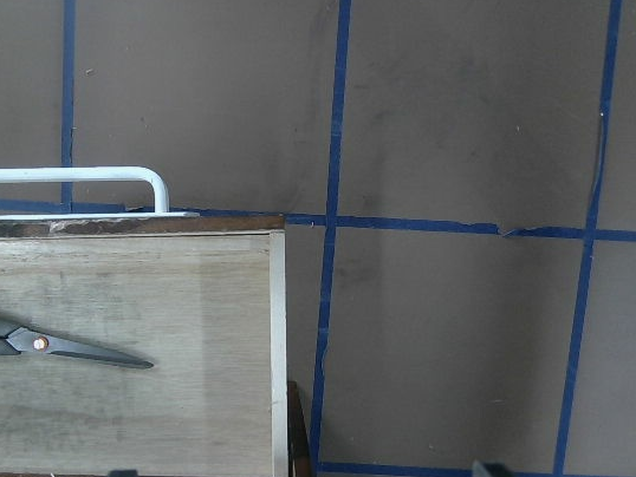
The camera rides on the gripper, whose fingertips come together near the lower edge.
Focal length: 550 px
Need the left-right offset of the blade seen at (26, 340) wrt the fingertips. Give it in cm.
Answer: 18.2 left
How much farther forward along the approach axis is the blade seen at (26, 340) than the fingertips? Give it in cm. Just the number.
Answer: 23.0
